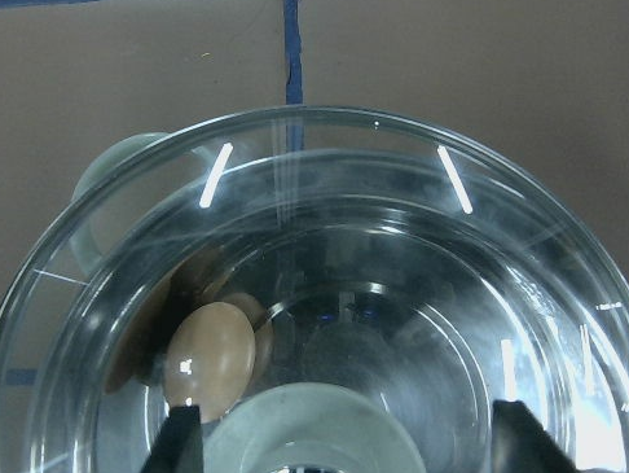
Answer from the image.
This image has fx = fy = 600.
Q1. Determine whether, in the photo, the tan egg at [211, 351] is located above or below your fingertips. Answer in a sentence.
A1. The tan egg at [211, 351] appears above the fingertips in the photo.

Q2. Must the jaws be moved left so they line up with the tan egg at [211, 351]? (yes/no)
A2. yes

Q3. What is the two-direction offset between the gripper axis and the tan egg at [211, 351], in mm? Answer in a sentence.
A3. To line the gripper up with the tan egg at [211, 351] in its own frame, it should move 53mm to the left and 22mm down.

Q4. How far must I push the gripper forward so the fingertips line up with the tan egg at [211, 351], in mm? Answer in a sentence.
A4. Depth-wise, along the approach, the tan egg at [211, 351] lies in front of the fingers by 118mm.

